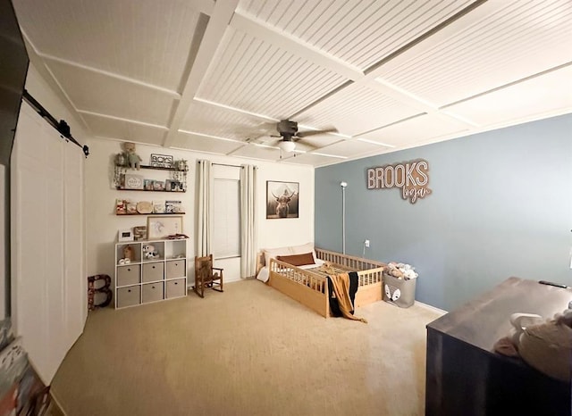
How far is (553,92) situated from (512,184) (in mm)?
1065

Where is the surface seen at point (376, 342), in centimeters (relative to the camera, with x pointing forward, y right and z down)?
(261, 103, 152)

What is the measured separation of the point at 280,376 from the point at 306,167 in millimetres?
4367

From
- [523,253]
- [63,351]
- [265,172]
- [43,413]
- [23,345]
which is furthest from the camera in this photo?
[265,172]

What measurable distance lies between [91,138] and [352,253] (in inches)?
191

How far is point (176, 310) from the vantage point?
3393mm

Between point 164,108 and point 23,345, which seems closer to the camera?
point 23,345

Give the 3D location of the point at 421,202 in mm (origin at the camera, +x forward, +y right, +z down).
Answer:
(3596, 2109, -90)

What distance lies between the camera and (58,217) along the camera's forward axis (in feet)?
6.86

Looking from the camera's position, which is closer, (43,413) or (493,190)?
(43,413)

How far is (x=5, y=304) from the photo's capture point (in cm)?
136

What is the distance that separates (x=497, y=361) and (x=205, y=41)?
2356mm

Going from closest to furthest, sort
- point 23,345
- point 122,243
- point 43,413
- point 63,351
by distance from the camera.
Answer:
point 43,413
point 23,345
point 63,351
point 122,243

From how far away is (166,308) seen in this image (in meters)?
3.45

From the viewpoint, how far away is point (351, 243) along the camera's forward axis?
471 centimetres

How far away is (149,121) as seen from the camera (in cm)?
283

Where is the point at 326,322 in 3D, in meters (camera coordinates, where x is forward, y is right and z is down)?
(3.03, 0.53, 1.51)

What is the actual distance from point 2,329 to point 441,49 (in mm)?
2945

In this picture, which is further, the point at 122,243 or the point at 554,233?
the point at 122,243

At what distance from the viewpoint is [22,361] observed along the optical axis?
112 cm

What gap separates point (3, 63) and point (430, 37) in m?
2.10

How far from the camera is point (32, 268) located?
1631mm

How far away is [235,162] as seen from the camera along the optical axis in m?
4.70
